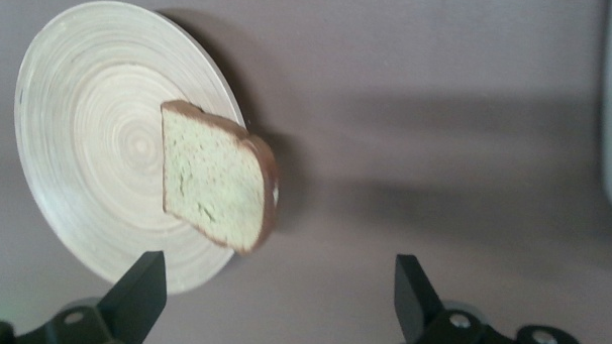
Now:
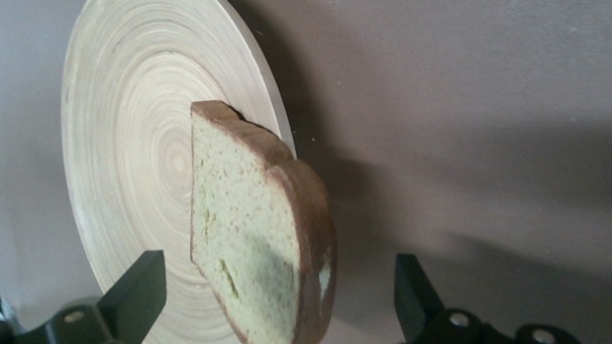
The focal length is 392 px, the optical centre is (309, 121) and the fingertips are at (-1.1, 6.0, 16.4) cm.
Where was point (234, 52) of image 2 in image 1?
[195, 66]
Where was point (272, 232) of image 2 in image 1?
[243, 176]
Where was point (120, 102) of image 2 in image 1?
[78, 101]
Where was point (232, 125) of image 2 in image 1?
[204, 117]
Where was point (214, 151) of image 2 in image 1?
[189, 134]
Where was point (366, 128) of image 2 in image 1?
[285, 113]
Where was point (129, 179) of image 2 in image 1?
[89, 162]
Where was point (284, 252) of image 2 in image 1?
[253, 185]
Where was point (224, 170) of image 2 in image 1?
[201, 146]
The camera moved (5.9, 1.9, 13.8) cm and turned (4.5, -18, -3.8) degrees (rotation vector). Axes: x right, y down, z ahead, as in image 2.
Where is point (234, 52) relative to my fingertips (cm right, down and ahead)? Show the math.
In image 1: (195, 66)
Lens distortion: small
Corrected for the turn = (195, 66) rotated by (-4.5, 18, 3.8) degrees = (324, 96)
Parallax in x = 324 - 234 = 90 px
Pixels from centre = 324 - 309 = 15 px
Depth = (focal length × move right - pixels from centre × move ahead) / parallax = (392 × 5.9 - 15 × 13.8) / 90 = (2312.8 - 207) / 90 = 2105.8 / 90 = 23.4 cm
Right of the camera = (x - centre x) × depth / focal length = (234 - 309) × 23.4 / 392 = -4.5 cm
Down from the camera = (y - centre y) × depth / focal length = (52 - 121) × 23.4 / 392 = -4.1 cm
From the fingertips = (right, down, depth) - fingertips = (-4.5, -4.1, 23.4) - (-1.1, 6.0, 16.4) = (-3.4, -10.1, 7.0) cm
Between the fingers? no
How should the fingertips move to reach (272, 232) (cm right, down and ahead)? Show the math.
In image 1: (243, 176)
Lens distortion: small
Corrected for the turn = (243, 176) rotated by (-4.5, 18, 3.8) degrees = (363, 207)
Parallax in x = 363 - 272 = 91 px
Pixels from centre = 363 - 309 = 54 px
Depth = (focal length × move right - pixels from centre × move ahead) / parallax = (392 × 5.9 - 54 × 13.8) / 91 = (2312.8 - 745.2) / 91 = 1567.6 / 91 = 17.2 cm
Right of the camera = (x - centre x) × depth / focal length = (272 - 309) × 17.2 / 392 = -1.6 cm
Down from the camera = (y - centre y) × depth / focal length = (232 - 121) × 17.2 / 392 = 4.9 cm
From the fingertips = (right, down, depth) - fingertips = (-1.6, 4.9, 17.2) - (-1.1, 6.0, 16.4) = (-0.5, -1.1, 0.8) cm
Between the fingers? maybe
